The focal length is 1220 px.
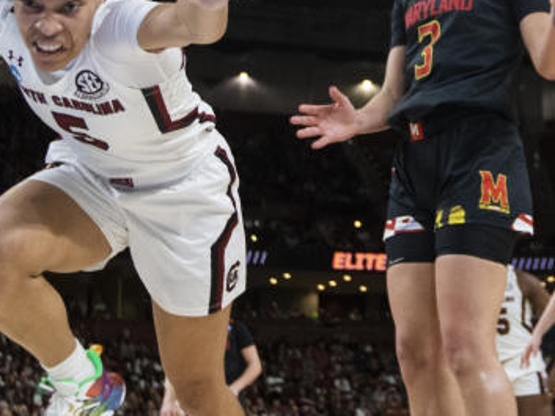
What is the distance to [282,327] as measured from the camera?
1329 inches

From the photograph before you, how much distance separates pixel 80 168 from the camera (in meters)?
3.90

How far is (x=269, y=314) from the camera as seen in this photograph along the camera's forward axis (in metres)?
33.8

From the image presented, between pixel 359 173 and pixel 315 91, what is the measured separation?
2.94 metres

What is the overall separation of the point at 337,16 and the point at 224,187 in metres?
31.5

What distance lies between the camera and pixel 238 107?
36.0 metres

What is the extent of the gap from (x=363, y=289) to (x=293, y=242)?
563 centimetres

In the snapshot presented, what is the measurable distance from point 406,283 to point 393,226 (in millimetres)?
220

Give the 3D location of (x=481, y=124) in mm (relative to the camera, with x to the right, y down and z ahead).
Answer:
(703, -289, 4298)

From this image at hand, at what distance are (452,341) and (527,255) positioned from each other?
30.8 m

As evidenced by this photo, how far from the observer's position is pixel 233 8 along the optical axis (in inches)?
1284

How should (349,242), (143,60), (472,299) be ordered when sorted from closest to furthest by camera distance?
1. (143,60)
2. (472,299)
3. (349,242)

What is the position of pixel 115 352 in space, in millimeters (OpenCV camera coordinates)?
(-3649, 3262, 27219)

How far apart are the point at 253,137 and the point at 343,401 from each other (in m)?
8.80

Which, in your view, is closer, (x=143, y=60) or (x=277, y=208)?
(x=143, y=60)

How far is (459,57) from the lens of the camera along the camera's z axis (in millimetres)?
4370

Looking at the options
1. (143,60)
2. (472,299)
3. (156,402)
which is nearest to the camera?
(143,60)

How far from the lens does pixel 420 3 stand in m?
4.58

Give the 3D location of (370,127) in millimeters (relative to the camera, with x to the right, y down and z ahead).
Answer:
(327, -285, 4373)

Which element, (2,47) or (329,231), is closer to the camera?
(2,47)

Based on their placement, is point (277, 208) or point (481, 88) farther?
point (277, 208)

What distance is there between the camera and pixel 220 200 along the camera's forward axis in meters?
3.91

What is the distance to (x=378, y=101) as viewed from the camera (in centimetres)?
458
